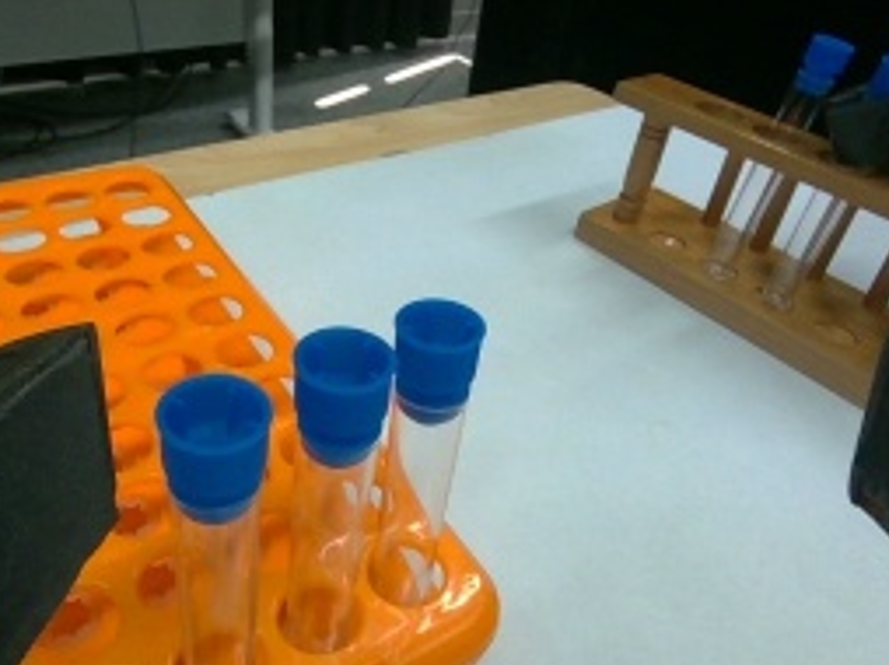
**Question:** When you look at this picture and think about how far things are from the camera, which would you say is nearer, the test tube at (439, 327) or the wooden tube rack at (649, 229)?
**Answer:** The test tube

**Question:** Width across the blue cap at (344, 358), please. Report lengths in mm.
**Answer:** Approximately 14 mm

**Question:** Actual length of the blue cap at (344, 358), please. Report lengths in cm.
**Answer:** Approximately 2.2 cm

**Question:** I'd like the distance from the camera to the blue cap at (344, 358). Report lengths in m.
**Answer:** Approximately 0.125 m

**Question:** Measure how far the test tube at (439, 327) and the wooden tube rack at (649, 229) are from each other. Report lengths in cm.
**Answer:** Approximately 28.4 cm

